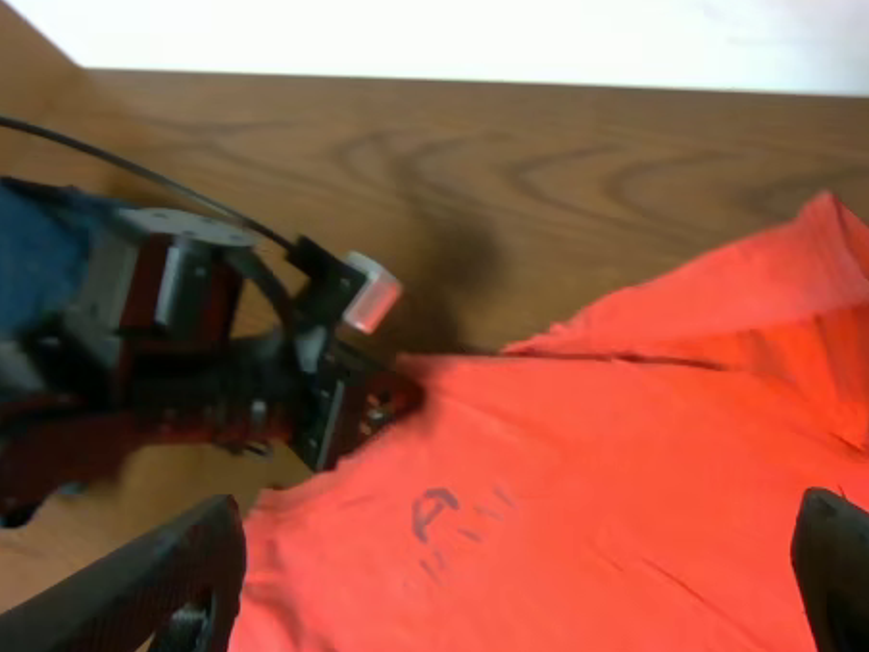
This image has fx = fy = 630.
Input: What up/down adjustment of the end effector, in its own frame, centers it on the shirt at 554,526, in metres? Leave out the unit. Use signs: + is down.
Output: 0.226
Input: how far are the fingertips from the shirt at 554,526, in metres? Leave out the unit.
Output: 0.334
